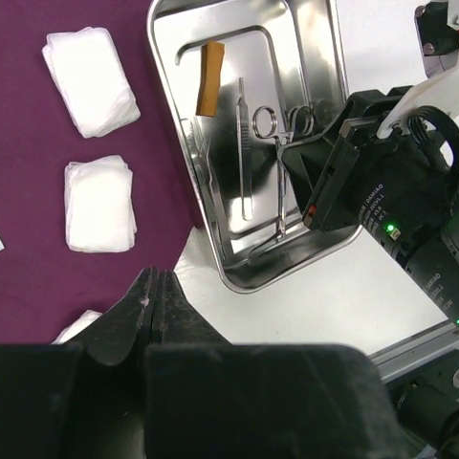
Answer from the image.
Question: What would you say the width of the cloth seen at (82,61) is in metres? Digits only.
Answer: 0.05

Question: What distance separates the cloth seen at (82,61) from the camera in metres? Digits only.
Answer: 0.27

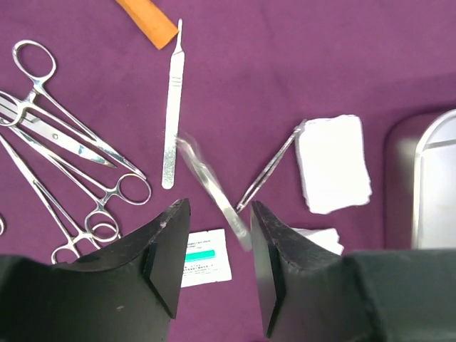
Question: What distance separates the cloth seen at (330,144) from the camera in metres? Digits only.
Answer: 0.21

